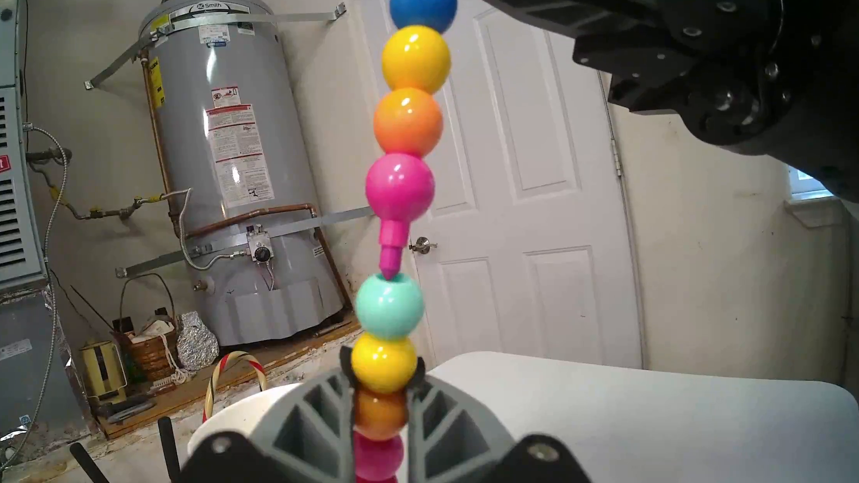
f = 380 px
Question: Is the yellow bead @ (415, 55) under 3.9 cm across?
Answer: yep

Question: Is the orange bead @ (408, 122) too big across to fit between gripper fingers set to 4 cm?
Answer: nope

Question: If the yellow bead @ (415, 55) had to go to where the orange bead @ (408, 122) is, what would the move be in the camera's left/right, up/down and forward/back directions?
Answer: left 0.2 cm; down 1.8 cm; forward 0.1 cm

